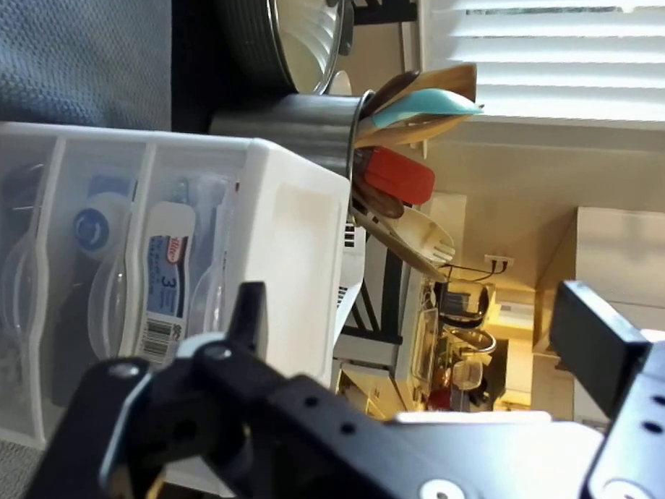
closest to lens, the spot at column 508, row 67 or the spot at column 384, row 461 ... the spot at column 384, row 461
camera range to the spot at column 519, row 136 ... 137 centimetres
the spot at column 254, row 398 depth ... 9 centimetres
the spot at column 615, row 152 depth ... 134 centimetres
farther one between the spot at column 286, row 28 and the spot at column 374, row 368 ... the spot at column 374, row 368
